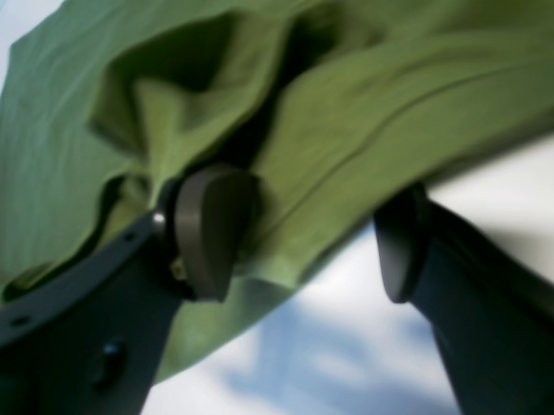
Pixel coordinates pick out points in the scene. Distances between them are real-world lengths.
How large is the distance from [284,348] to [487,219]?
103 millimetres

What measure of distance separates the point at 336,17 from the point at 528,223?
4.10 inches

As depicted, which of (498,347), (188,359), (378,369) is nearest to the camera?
(498,347)

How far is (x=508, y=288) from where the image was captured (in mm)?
56

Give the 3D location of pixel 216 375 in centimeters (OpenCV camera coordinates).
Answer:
(-3.2, 8.9, 17.0)

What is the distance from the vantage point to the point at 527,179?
0.324 ft

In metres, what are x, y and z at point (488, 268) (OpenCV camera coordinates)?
(0.043, 0.012, 0.061)

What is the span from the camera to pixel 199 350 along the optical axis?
0.165 metres

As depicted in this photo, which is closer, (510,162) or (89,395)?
(89,395)

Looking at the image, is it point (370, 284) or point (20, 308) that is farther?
point (370, 284)

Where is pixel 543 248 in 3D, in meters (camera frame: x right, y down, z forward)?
(0.085, 0.013, 0.094)

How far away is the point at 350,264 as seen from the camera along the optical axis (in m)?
0.134

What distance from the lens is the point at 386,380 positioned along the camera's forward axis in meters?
0.118

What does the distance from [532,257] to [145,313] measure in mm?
116

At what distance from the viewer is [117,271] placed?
0.227 ft

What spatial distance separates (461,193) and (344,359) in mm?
81

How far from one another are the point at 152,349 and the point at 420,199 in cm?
7.7

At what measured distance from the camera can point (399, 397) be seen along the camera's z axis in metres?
0.115

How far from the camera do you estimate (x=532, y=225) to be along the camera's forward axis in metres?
0.097

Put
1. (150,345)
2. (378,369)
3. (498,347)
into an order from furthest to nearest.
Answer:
1. (378,369)
2. (150,345)
3. (498,347)

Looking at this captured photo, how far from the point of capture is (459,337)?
0.069 m

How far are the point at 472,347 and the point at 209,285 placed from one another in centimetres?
6.5

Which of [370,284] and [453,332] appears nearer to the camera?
[453,332]
